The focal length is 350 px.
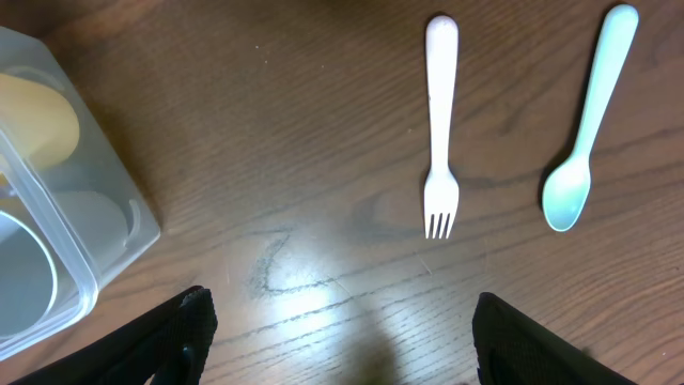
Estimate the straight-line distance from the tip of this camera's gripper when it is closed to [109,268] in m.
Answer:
0.167

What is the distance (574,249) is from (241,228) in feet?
0.864

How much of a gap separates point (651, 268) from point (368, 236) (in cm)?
23.0

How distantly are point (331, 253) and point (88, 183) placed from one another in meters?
0.180

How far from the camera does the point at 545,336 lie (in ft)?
0.228

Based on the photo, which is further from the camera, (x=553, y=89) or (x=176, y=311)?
(x=553, y=89)

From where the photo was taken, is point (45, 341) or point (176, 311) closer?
point (176, 311)

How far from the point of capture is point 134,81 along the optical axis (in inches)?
9.66

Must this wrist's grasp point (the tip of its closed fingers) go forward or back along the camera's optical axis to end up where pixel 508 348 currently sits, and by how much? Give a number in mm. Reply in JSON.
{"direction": "back", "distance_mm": 20}

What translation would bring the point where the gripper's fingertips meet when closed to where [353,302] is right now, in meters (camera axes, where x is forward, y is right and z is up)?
(0.187, 0.012, -0.055)

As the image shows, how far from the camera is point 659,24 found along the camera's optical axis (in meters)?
0.239

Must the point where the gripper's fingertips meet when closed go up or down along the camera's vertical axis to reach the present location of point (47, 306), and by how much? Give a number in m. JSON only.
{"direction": "down", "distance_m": 0.027}

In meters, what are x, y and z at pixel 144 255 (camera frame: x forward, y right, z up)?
(0.273, -0.154, -0.051)

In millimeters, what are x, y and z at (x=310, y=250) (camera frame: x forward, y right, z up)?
(272, -22, -47)

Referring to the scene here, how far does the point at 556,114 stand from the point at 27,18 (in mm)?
378

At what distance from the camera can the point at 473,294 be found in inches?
11.05

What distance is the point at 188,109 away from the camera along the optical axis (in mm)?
250

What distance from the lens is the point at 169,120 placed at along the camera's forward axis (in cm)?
25.1

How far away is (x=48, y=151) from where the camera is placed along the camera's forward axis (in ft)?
0.643

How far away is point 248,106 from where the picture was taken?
249 millimetres

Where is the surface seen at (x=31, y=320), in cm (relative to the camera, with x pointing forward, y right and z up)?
(18.4, -16.4, -6.9)

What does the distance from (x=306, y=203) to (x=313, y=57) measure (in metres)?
0.106

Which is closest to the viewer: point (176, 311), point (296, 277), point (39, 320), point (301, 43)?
point (176, 311)

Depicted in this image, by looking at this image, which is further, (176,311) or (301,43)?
(301,43)

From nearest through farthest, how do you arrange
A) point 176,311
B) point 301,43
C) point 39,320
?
1. point 176,311
2. point 39,320
3. point 301,43

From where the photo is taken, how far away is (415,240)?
0.888 feet

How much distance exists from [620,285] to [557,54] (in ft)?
0.631
